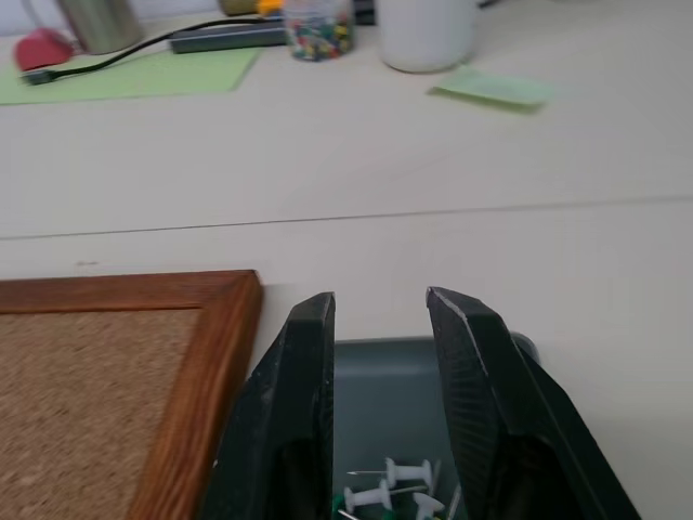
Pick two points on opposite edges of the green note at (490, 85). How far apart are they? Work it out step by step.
Real size ≈ 7.5 cm
Opposite edges: (446, 77), (550, 97)
Size in the image = √((550 - 446)² + (97 - 77)²) = 106 px
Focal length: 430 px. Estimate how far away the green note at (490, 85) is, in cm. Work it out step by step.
Depth = focal length · real size / size in the image = 430 · 7.5 / 106 = 30.4 cm
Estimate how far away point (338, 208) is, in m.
0.22
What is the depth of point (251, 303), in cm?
17.0
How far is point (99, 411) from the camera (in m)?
0.14
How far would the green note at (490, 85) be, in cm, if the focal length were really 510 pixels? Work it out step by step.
Depth = focal length · real size / size in the image = 510 · 7.5 / 106 = 36.1 cm
